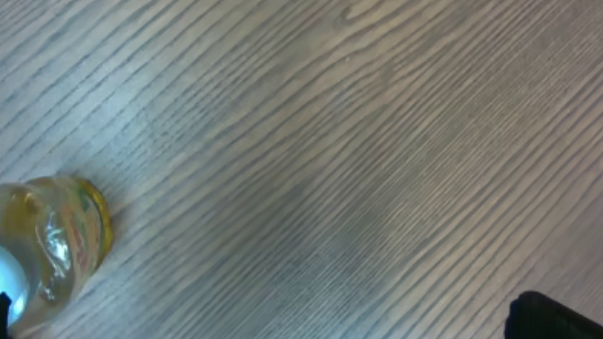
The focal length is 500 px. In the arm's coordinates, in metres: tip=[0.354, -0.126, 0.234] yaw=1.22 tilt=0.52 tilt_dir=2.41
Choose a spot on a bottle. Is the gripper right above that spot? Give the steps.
Bottle: at (31, 232)
Where the gripper would land: (196, 203)
Gap right in the image ~ -0.070 m
Gap up in the image ~ 0.001 m
Image right, in the arm's axes = (cos(yaw), sin(yaw)) = (cos(1.22), sin(1.22)) = (0.344, 0.939)
Image up, in the arm's axes = (-sin(yaw), cos(yaw)) = (-0.939, 0.344)
Move = gap right * image right + gap up * image up = -0.070 * (0.344, 0.939) + 0.001 * (-0.939, 0.344) = (-0.025, -0.065) m
Target = tip + move = (0.354, -0.126) + (-0.025, -0.065) = (0.329, -0.191) m
Distance to move = sqrt((-0.025)**2 + (-0.065)**2) = 0.070 m
Lined up (within 0.02 m)? 0.070 >= 0.02, so no
